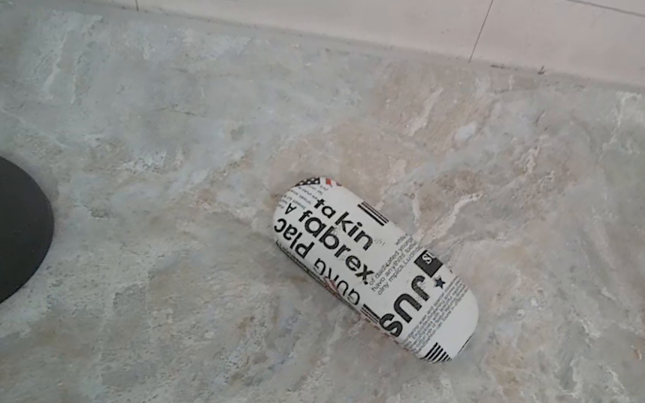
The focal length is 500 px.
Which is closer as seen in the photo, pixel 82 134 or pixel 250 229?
pixel 250 229

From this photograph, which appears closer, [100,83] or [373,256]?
[373,256]

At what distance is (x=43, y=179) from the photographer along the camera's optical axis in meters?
0.383

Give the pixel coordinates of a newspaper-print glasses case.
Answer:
[374, 280]

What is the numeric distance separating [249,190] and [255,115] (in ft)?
0.235

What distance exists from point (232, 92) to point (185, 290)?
16.9 cm

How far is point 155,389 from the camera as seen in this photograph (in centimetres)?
31.4

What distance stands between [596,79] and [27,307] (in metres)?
0.566

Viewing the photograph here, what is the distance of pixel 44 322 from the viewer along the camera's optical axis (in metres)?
0.331

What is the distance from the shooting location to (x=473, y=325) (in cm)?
31.8

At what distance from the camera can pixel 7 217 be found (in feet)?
1.149

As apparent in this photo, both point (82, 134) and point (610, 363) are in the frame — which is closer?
point (610, 363)

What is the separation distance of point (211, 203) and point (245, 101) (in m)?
0.099

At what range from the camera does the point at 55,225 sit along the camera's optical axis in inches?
14.40

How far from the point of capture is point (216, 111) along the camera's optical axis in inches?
17.07

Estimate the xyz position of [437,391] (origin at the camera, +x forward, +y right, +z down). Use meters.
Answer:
(0.321, 0.078, 0.119)

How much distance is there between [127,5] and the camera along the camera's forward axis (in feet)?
1.679

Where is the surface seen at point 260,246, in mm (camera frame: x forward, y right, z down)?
(370, -38, 30)
